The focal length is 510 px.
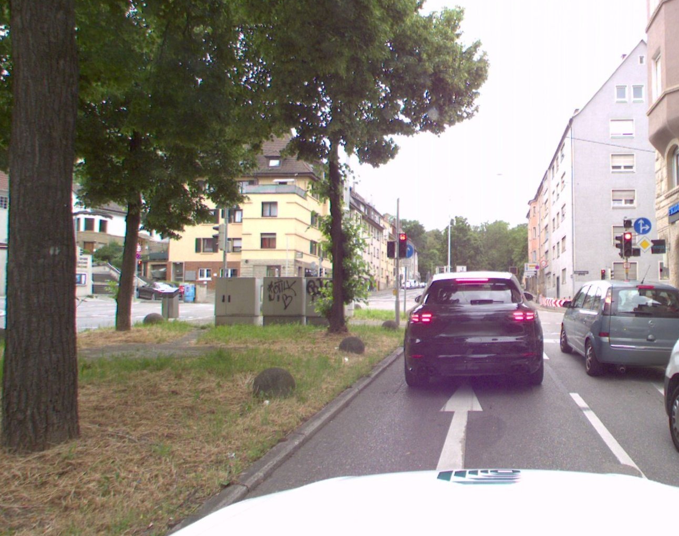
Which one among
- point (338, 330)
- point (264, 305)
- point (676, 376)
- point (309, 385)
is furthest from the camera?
point (264, 305)

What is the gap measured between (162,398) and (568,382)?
511cm

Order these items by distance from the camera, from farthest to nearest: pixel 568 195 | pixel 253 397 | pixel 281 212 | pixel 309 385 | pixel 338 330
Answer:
pixel 281 212, pixel 568 195, pixel 338 330, pixel 309 385, pixel 253 397

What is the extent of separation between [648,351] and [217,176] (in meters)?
10.3

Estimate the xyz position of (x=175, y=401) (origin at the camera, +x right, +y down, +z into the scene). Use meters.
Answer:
(-1.63, 1.39, 5.95)

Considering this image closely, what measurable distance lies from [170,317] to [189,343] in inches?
179

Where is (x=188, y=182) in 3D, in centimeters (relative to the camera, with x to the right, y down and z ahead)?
(-295, -175, 1184)

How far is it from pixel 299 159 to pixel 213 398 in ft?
18.9

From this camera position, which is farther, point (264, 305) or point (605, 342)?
point (264, 305)

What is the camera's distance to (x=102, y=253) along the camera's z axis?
6606 cm

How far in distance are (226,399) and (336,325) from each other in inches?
240

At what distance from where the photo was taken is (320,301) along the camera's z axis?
12.6 meters

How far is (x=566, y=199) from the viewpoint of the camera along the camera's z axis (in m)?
38.8

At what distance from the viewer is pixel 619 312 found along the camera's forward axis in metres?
7.11

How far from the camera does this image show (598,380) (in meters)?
7.04

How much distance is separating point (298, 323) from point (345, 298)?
3.93 ft

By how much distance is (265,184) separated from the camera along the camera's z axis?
56214 mm

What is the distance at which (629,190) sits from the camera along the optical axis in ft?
111

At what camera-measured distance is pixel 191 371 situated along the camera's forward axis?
741 cm

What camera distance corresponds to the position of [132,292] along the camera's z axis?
49.0 metres

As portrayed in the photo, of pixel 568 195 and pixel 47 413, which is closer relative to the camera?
pixel 47 413

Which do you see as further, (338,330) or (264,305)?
(264,305)

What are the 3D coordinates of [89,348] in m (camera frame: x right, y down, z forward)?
(-4.44, 1.51, 11.02)
